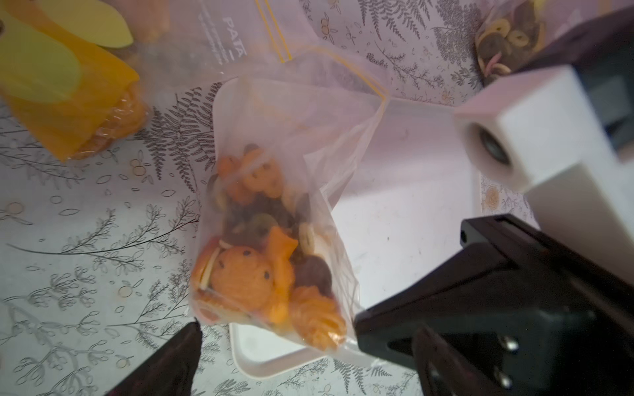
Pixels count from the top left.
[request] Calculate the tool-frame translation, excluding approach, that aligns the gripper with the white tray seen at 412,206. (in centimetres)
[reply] Right: 13.9 centimetres; down: 4.8 centimetres
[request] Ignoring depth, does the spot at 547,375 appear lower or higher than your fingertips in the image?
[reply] Lower
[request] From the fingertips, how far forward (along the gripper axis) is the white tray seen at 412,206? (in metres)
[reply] Approximately 0.203 metres
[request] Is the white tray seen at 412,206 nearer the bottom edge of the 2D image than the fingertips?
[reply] No
